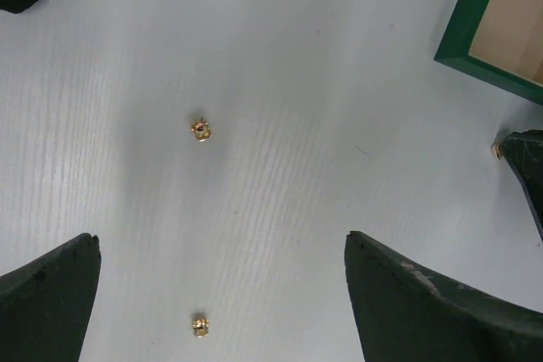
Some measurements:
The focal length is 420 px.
The lateral shift required before the jaws line up with the gold stud seen at (x=200, y=129) is 1.2 cm to the left.
Straight-line range from the fingertips to the green box seen at (x=453, y=56): 17.6 cm.
